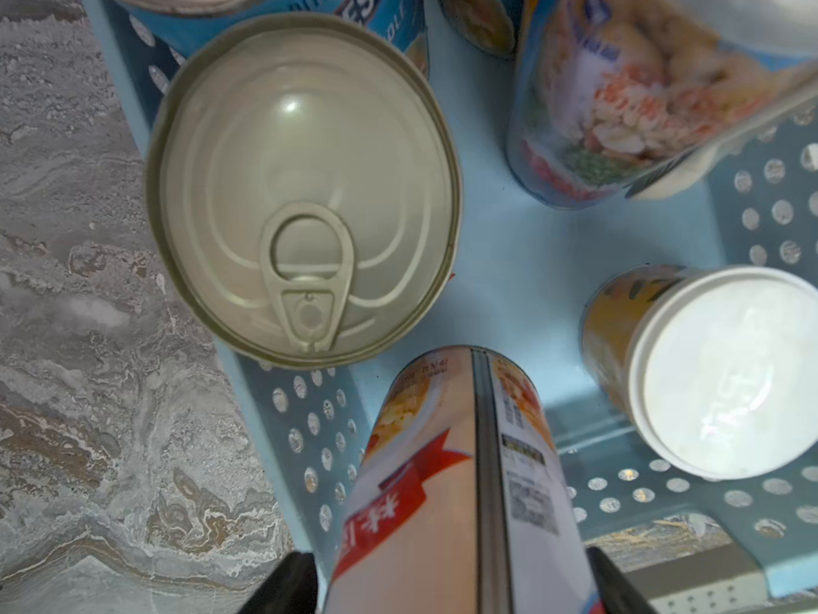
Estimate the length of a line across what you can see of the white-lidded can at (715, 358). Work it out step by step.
Physical span ≈ 6.2 cm
Edges: (714, 478), (716, 270)
Apparent span = √((716 − 714)² + (478 − 270)²) = 208 px
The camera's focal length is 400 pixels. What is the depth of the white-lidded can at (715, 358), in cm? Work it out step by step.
Distance from the camera = focal length × physical span / apparent span = 400 × 6.2 / 208 = 11.9 cm
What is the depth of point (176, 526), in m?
0.216
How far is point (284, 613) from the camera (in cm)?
7.7
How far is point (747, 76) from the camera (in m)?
0.068
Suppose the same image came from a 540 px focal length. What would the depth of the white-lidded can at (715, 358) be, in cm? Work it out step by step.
Distance from the camera = focal length × physical span / apparent span = 540 × 6.2 / 208 = 16.1 cm
